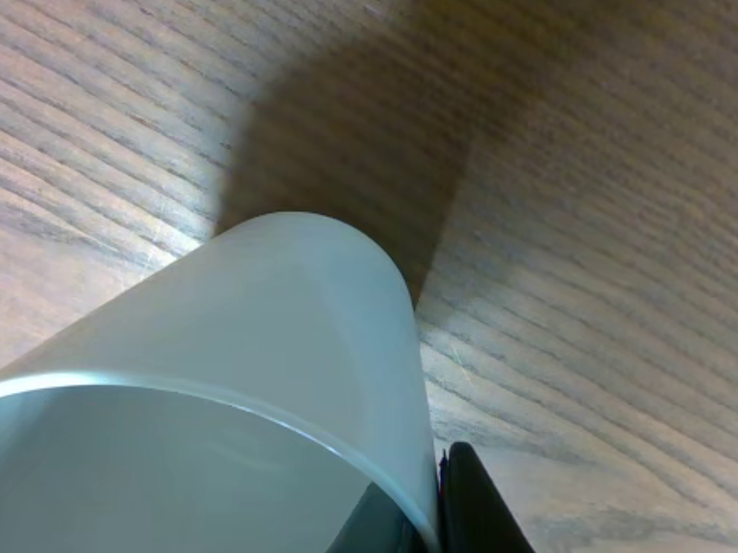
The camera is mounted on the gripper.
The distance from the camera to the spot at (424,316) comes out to 14.9 cm.
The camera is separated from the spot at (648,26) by 11.1 cm.
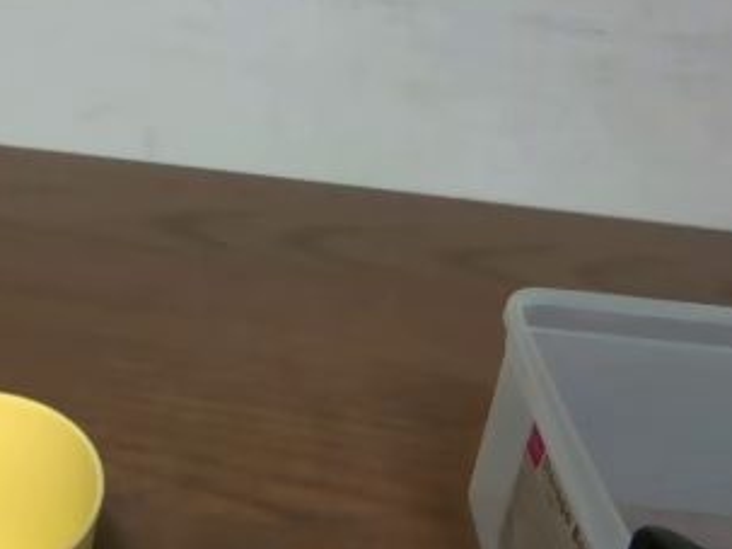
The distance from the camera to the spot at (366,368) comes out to 41.8 cm.
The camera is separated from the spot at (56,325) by 39.3 cm.
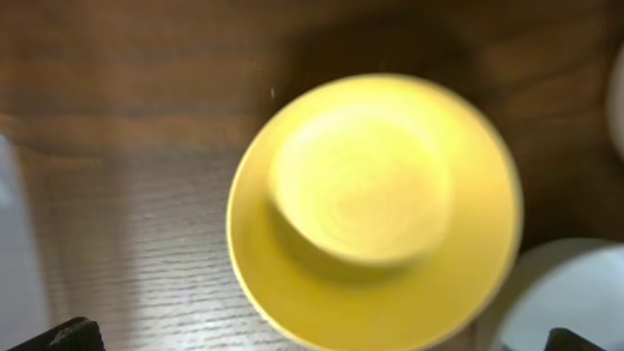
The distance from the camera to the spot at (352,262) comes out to 23.2 cm.
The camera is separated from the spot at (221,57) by 21.3 cm.
